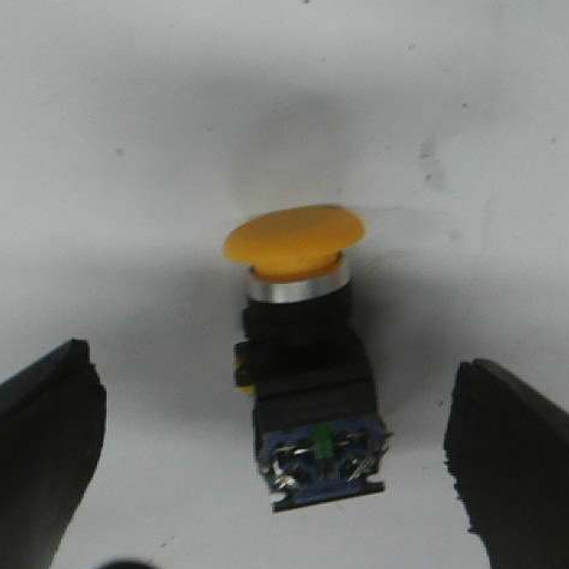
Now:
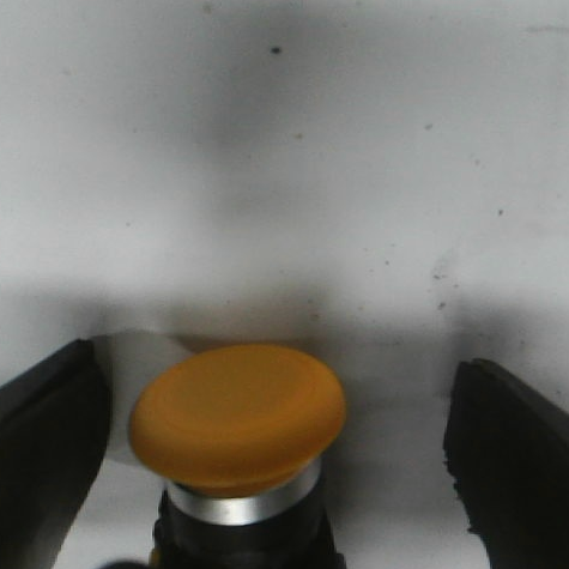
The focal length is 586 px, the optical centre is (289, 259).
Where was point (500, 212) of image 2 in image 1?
[464, 105]
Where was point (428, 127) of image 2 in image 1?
[408, 48]
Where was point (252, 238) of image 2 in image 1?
[292, 135]
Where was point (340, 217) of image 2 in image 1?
[352, 116]
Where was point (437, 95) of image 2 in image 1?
[412, 24]
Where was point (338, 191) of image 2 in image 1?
[349, 97]
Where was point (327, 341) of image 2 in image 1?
[350, 208]
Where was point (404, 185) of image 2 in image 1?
[395, 90]
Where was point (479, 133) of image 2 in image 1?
[444, 49]
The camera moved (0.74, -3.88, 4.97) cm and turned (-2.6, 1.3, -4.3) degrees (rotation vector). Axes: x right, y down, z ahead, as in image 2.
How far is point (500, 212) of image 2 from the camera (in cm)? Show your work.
Match in image 1: (464, 105)
Lens distortion: small
Without the rotation = (464, 105) rotated by (2.6, -1.3, 4.3) degrees = (464, 91)
Disparity in y = 91 - 212 = -121 px
Pixels from centre = 91 - 259 = -168 px
Depth = (focal length · move down - pixels from centre · move ahead) / disparity = (586 · (-3.88) - (-168) · 4.97) / (-121) = (-2273.68 - (-834.96)) / (-121) = -1438.72 / (-121) = 11.9 cm
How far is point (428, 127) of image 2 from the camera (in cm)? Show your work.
Match in image 1: (408, 48)
Lens distortion: small
Without the rotation = (408, 48) rotated by (2.6, -1.3, 4.3) degrees = (413, 28)
Disparity in y = 28 - 127 = -99 px
Pixels from centre = 28 - 259 = -231 px
Depth = (focal length · move down - pixels from centre · move ahead) / disparity = (586 · (-3.88) - (-231) · 4.97) / (-99) = (-2273.68 - (-1148.07)) / (-99) = -1125.61 / (-99) = 11.4 cm
